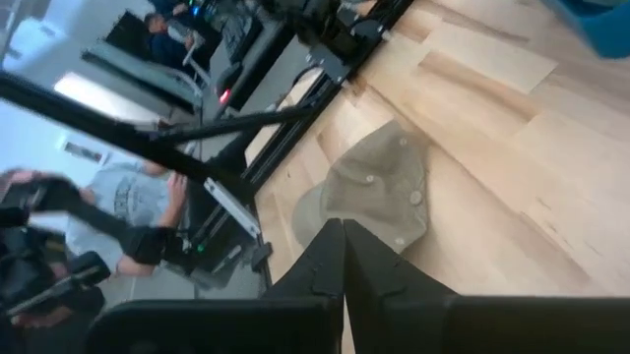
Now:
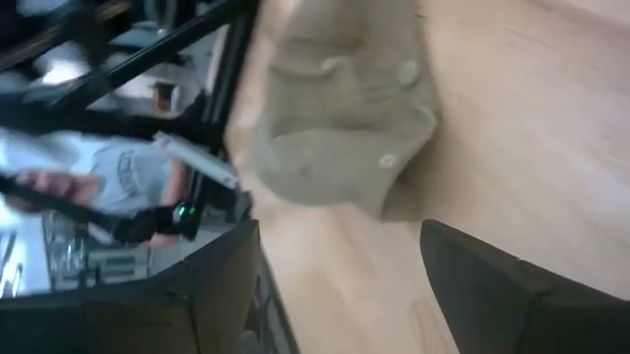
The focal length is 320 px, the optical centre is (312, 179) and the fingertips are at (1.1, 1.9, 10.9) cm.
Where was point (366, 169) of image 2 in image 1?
[387, 243]
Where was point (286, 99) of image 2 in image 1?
[339, 190]
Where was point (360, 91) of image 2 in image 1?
[386, 199]
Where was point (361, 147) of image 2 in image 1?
[383, 229]
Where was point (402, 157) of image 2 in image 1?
[407, 241]
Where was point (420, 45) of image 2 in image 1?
[424, 185]
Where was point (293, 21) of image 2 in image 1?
[354, 148]
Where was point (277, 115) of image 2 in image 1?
[331, 197]
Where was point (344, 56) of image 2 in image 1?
[380, 177]
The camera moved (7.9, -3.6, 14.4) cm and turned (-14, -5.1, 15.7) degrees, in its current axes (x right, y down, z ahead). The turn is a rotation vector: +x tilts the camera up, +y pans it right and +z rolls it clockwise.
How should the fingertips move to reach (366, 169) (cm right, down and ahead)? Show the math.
Match in image 1: (387, 243)
Lens distortion: small
With the camera's turn undone = (387, 243) rotated by (14, 5.1, -15.7) degrees = (421, 139)
Disparity in x = 421 - 366 = 55 px
Pixels from centre = 421 - 312 = 109 px
Depth = (focal length * move right - pixels from centre * move ahead) / disparity = (320 * 7.9 - 109 * 14.4) / 55 = (2528 - 1569.6) / 55 = 958.4 / 55 = 17.4 cm
Right of the camera = (x - centre x) * depth / focal length = (366 - 312) * 17.4 / 320 = 2.9 cm
Down from the camera = (y - centre y) * depth / focal length = (169 - 179) * 17.4 / 320 = -0.5 cm
Offset = (right, down, depth) - fingertips = (2.9, -0.5, 17.4) - (1.1, 1.9, 10.9) = (1.8, -2.4, 6.5) cm
Between the fingers? no
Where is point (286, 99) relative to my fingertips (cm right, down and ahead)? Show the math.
Match in image 1: (339, 190)
Lens distortion: small
With the camera's turn undone = (339, 190) rotated by (14, 5.1, -15.7) degrees = (360, 99)
Disparity in x = 360 - 286 = 74 px
Pixels from centre = 360 - 312 = 48 px
Depth = (focal length * move right - pixels from centre * move ahead) / disparity = (320 * 7.9 - 48 * 14.4) / 74 = (2528 - 691.2) / 74 = 1836.8 / 74 = 24.8 cm
Right of the camera = (x - centre x) * depth / focal length = (286 - 312) * 24.8 / 320 = -2.0 cm
Down from the camera = (y - centre y) * depth / focal length = (99 - 179) * 24.8 / 320 = -6.2 cm
Offset = (right, down, depth) - fingertips = (-2.0, -6.2, 24.8) - (1.1, 1.9, 10.9) = (-3.1, -8.1, 13.9) cm
Between the fingers? no
